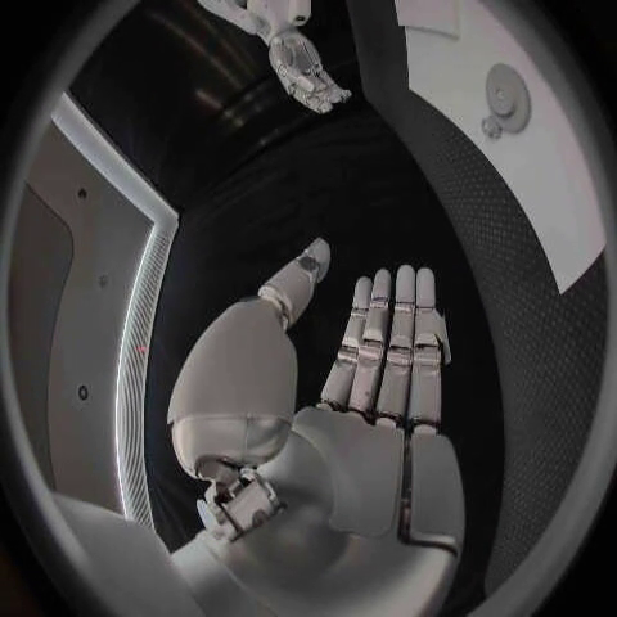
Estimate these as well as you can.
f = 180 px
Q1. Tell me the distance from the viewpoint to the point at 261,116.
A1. Depth: 83.7 centimeters.

